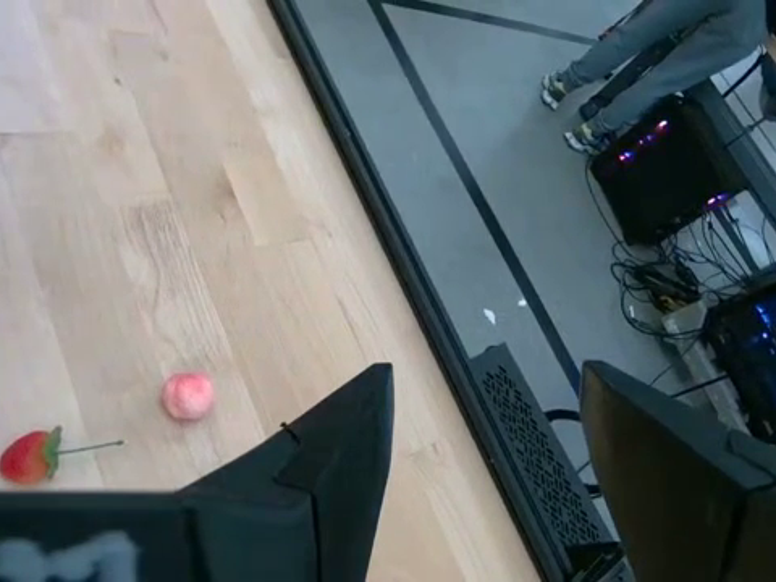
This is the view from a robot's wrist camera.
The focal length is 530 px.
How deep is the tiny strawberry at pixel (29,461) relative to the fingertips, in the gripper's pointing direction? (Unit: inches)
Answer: The forward offset of the tiny strawberry at pixel (29,461) from the gripper's fingertips along the gripper's axis is 4.9in.
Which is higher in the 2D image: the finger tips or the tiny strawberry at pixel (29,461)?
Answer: The finger tips are higher in the 2D image.
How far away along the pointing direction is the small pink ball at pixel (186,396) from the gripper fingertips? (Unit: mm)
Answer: The forward distance from the fingertips along the gripper's pointing direction to the small pink ball at pixel (186,396) is 178mm.
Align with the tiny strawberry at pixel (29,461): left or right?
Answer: To bring the tool in line with the tiny strawberry at pixel (29,461), nudge it left.
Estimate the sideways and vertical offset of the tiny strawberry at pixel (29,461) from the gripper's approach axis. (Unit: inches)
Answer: Aligning the claw with the tiny strawberry at pixel (29,461) in the end effector's frame takes 8.7in to the left and 4.7in down.
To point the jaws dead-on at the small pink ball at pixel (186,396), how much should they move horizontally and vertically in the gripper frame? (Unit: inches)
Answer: Aligning the claw with the small pink ball at pixel (186,396) in the gripper's own frame takes 6.3in to the left and 4.5in down.
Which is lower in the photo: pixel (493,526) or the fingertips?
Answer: In the photo, pixel (493,526) appears lower than the fingertips.
